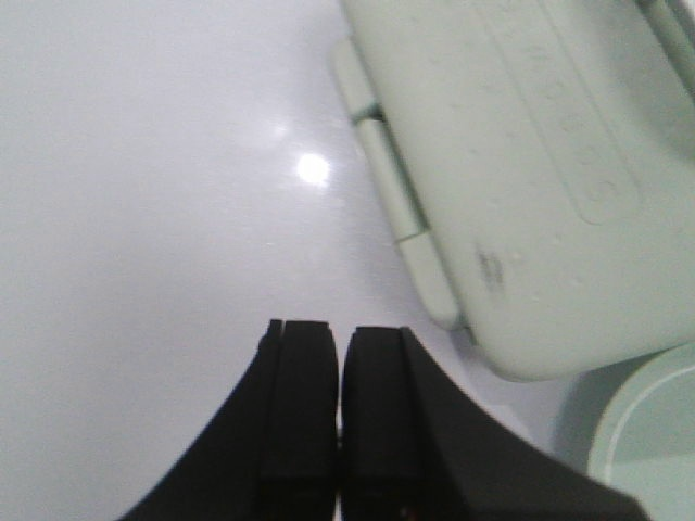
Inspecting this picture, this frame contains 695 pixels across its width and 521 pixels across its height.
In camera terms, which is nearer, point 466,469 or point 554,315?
point 466,469

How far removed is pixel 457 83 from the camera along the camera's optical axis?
275mm

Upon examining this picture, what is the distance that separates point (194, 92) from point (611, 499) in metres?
0.43

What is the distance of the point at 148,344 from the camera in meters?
0.39

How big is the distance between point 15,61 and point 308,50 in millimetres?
273

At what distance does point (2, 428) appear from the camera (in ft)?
1.28

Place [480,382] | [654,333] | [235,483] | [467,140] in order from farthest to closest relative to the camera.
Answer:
1. [480,382]
2. [467,140]
3. [654,333]
4. [235,483]

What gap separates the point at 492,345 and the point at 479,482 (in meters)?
0.20

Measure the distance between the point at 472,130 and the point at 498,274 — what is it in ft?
0.24

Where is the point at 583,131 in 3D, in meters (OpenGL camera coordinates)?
(0.108, 0.048, -0.246)

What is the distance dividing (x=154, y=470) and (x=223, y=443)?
0.34 meters

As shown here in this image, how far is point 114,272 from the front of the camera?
407 mm

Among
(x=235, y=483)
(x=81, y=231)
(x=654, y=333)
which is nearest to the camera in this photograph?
(x=235, y=483)

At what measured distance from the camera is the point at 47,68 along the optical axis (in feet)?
1.55

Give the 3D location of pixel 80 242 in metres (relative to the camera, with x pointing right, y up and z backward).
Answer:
(-0.209, -0.005, -0.419)

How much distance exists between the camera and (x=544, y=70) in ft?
0.84

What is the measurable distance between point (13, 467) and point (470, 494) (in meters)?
0.43

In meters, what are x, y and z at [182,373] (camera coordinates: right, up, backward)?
(-0.116, -0.097, -0.376)

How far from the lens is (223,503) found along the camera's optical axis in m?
0.06

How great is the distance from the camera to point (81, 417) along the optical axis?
38.1 centimetres

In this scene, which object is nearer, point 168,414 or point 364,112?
point 364,112

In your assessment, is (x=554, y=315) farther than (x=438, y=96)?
No

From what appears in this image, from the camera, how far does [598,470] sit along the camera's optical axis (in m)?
0.30
